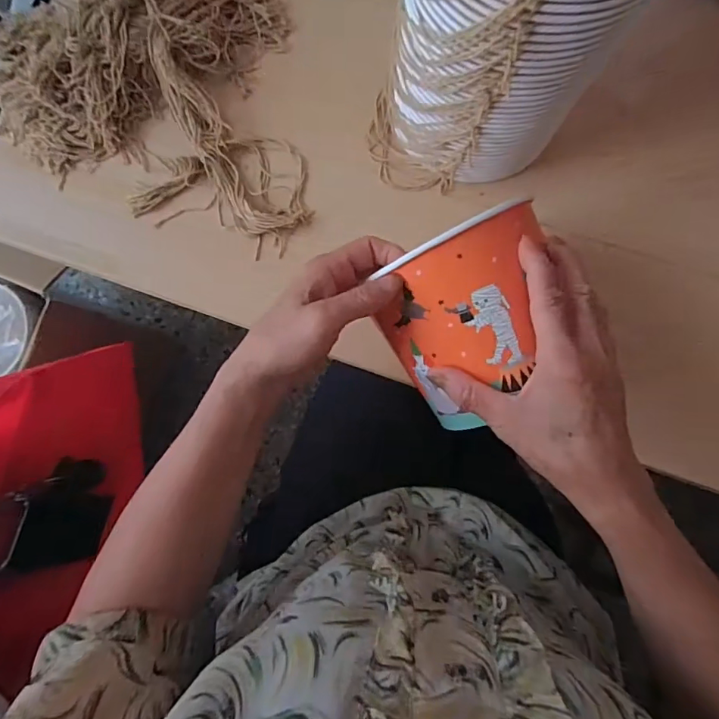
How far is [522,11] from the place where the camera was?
0.251 m

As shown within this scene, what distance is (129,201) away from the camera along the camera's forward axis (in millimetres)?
486

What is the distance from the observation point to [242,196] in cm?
47.9

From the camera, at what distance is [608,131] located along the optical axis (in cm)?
44.6

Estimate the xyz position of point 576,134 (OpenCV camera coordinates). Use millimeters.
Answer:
(207, -217, 451)

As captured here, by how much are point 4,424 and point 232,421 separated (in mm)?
278

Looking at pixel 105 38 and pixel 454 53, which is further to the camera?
pixel 105 38

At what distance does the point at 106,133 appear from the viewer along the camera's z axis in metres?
0.478

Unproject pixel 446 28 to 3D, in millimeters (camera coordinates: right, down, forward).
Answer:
(56, -212, 292)

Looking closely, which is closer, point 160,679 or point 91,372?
point 160,679

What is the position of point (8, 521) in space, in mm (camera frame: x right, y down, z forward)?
(-343, 156, 470)

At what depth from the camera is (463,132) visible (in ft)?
1.262

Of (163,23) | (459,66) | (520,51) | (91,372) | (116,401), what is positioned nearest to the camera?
(520,51)

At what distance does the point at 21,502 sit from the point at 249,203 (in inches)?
14.84

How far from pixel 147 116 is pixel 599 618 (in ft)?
2.175

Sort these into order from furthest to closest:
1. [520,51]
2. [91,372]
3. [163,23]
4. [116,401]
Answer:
1. [116,401]
2. [91,372]
3. [163,23]
4. [520,51]

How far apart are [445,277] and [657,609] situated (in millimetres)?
258

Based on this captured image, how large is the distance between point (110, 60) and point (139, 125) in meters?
0.065

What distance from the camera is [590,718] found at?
0.875ft

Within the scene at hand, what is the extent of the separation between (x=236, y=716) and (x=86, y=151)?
1.706 ft

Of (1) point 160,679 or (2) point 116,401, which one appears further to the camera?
(2) point 116,401

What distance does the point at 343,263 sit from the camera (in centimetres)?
33.6

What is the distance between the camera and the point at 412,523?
1.487ft
